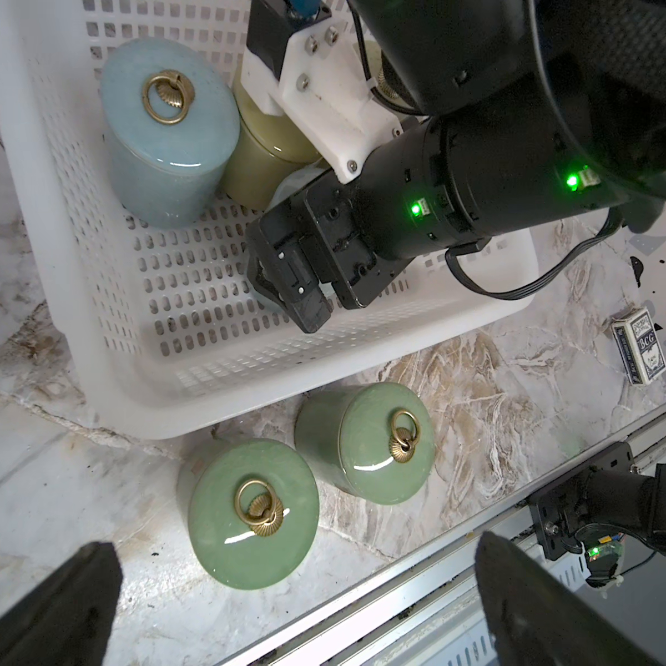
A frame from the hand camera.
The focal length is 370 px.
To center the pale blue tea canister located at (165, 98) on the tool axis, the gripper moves 74 mm left and 109 mm up.
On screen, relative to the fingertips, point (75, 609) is lower.
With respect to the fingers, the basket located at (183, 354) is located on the left.
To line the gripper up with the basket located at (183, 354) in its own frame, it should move 89 mm left and 50 mm down.
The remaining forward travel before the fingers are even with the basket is 194 mm.
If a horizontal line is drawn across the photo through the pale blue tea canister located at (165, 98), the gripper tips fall below it.
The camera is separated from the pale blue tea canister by 207 mm.
